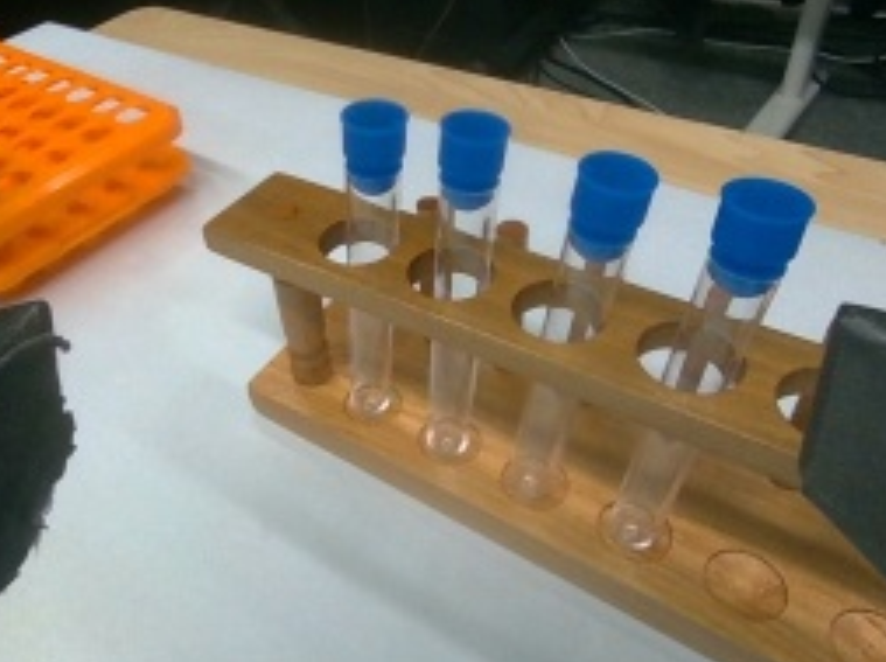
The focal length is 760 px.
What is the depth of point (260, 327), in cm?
31.6
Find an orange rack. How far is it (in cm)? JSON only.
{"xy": [71, 134], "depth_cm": 36.5}
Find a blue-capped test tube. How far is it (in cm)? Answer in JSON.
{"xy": [765, 215], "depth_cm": 13.6}
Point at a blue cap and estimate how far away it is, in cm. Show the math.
Position in the image: (376, 117)
Edge pixels: (374, 99), (374, 190)
Size in the image = 190 - 99 = 91 px
Actual size ≈ 2.2 cm
Distance from the camera = focal length · actual size / size in the image = 760 · 2.2 / 91 = 18.4 cm
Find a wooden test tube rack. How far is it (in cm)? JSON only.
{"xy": [765, 590], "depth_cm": 19.6}
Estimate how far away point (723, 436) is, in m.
0.153
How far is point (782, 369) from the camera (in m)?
0.161
